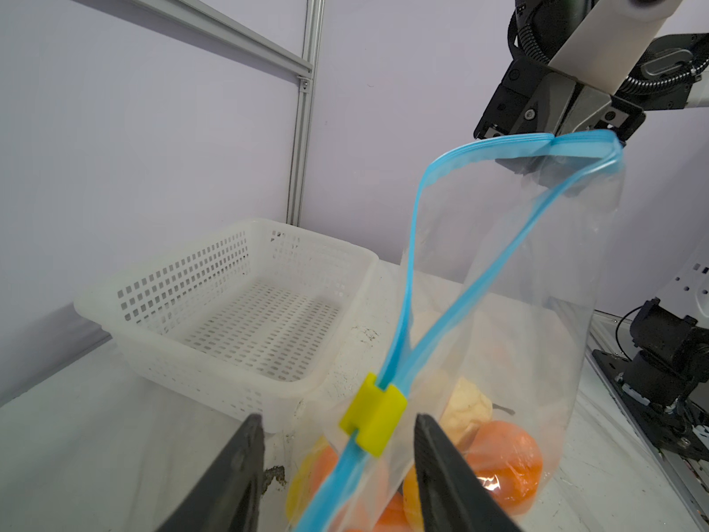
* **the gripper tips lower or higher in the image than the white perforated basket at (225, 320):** lower
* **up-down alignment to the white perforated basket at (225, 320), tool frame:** 19.4cm down
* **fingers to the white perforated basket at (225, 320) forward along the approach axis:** 31.4cm
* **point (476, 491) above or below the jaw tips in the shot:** below
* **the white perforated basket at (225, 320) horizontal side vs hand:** left
